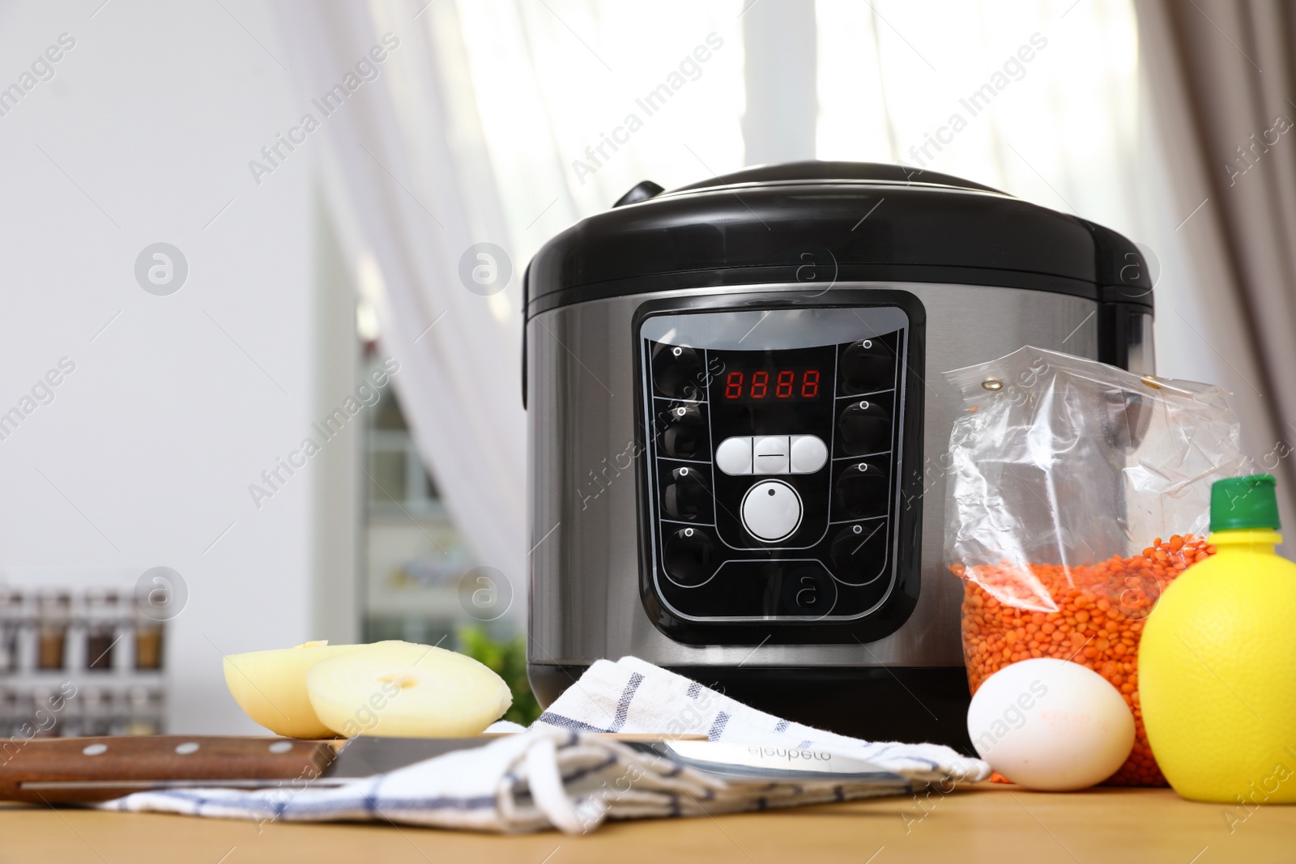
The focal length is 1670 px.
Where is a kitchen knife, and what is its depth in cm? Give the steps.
Location: (343, 760)
Edge pixels: (0, 767), (901, 780)
Span in the image = sqrt((901 - 0)^2 + (780 - 767)^2) = 901 px
Real span ≈ 29.8 cm
Distance from the camera = focal length * real span / span in the image = 1670 * 29.8 / 901 = 55.2 cm
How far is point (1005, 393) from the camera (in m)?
0.697
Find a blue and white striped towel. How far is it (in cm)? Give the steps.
Location: (578, 768)
Edge pixels: (105, 807), (980, 762)
Span in the image = sqrt((980 - 105)^2 + (807 - 762)^2) = 876 px
Real span ≈ 27.0 cm
Distance from the camera = focal length * real span / span in the image = 1670 * 27.0 / 876 = 51.5 cm
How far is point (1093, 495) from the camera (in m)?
0.671
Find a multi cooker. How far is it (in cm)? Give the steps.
Location: (787, 427)
Edge pixels: (548, 701), (989, 188)
Span in the image = sqrt((989 - 548)^2 + (701 - 188)^2) = 676 px
Real span ≈ 29.7 cm
Distance from the camera = focal length * real span / span in the image = 1670 * 29.7 / 676 = 73.4 cm
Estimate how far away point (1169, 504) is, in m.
0.671
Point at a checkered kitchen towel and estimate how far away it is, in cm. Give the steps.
Location: (726, 719)
Edge pixels: (567, 692), (986, 773)
Span in the image = sqrt((986 - 567)^2 + (773 - 692)^2) = 427 px
Real span ≈ 17.4 cm
Distance from the camera = focal length * real span / span in the image = 1670 * 17.4 / 427 = 68.1 cm
